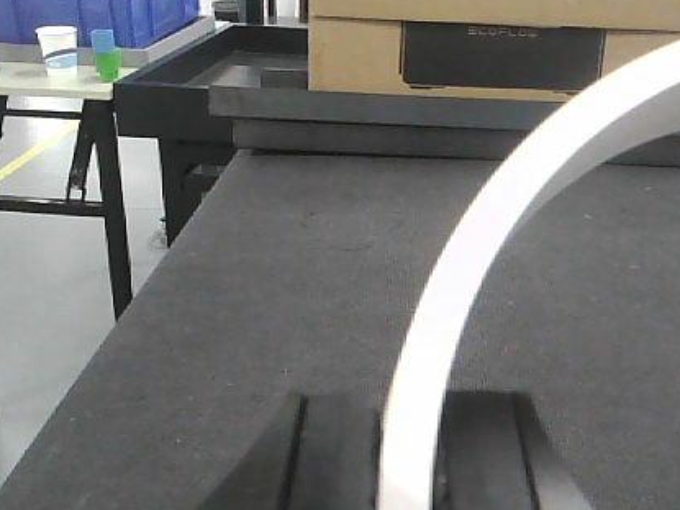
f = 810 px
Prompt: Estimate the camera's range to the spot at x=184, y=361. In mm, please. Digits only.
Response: 598

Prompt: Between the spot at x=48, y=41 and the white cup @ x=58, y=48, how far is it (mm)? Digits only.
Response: 23

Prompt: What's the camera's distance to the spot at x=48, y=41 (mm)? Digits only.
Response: 1539

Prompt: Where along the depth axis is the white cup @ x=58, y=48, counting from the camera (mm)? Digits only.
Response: 1537

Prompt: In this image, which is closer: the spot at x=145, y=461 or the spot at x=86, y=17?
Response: spot at x=145, y=461

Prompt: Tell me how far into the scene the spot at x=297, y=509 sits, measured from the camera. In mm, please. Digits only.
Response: 84

